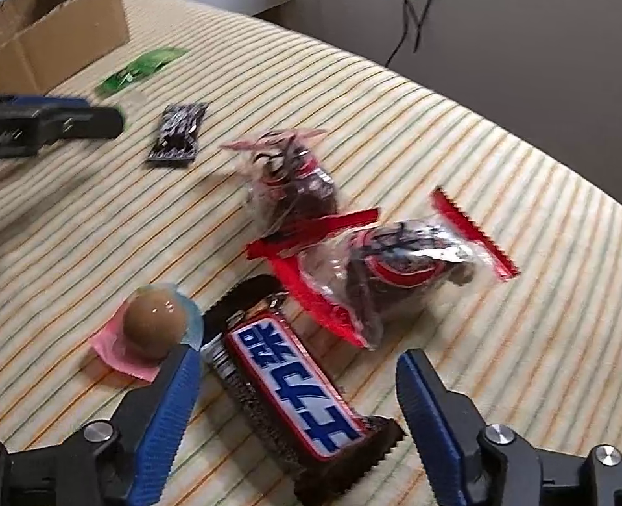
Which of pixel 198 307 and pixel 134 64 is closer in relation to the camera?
pixel 198 307

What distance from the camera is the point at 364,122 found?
0.724 feet

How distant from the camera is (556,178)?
0.202 meters

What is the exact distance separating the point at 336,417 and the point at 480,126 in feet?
0.642

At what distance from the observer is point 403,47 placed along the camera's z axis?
1.794 ft

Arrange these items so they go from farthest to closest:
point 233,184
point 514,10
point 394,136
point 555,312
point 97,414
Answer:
1. point 514,10
2. point 394,136
3. point 233,184
4. point 555,312
5. point 97,414

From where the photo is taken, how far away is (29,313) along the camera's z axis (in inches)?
5.80

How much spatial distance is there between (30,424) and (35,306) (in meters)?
0.056

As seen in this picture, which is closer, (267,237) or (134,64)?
(267,237)

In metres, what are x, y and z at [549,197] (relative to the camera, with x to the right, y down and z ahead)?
(0.133, -0.031, 0.192)

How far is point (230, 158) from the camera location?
0.203 meters

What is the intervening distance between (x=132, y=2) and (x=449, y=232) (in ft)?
1.364

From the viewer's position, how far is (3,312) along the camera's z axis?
0.146m

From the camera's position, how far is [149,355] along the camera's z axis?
13.8 centimetres

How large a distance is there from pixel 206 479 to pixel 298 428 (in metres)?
0.040

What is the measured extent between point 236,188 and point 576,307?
174 millimetres

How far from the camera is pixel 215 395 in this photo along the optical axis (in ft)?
0.447

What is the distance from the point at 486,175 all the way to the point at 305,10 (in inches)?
22.61

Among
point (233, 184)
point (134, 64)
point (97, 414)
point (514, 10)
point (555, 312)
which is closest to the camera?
point (97, 414)

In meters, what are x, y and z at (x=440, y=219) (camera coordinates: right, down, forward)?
(0.051, -0.013, 0.152)

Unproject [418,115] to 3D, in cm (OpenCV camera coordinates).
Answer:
(6.5, -8.3, 22.5)

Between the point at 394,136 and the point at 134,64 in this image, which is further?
the point at 134,64

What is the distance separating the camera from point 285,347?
4.94 inches
